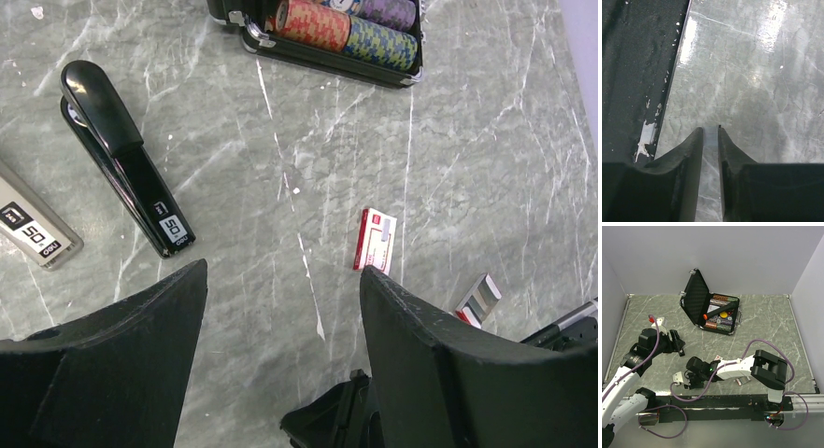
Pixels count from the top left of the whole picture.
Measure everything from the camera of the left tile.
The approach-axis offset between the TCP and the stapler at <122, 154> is 114mm.
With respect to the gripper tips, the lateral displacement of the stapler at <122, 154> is 116mm to the left.
